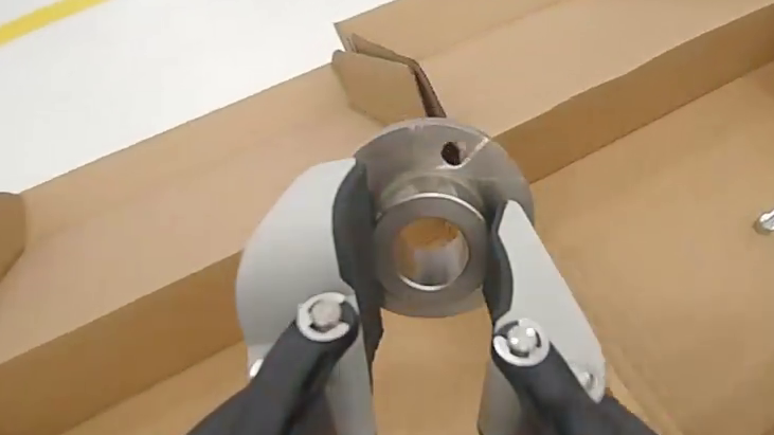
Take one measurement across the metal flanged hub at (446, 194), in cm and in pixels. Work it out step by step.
Physical size ≈ 5.3 cm
Opposite edges: (434, 119), (467, 310)
Apparent size = sqrt((467 - 434)^2 + (310 - 119)^2) = 194 px
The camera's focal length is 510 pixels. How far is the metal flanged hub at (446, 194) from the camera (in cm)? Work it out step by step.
Depth = focal length * physical size / apparent size = 510 * 5.3 / 194 = 13.9 cm
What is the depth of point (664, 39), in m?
0.346
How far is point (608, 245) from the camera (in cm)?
33.5
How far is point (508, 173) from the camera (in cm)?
13.0
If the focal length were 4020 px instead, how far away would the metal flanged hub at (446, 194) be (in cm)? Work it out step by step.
Depth = focal length * physical size / apparent size = 4020 * 5.3 / 194 = 109.8 cm
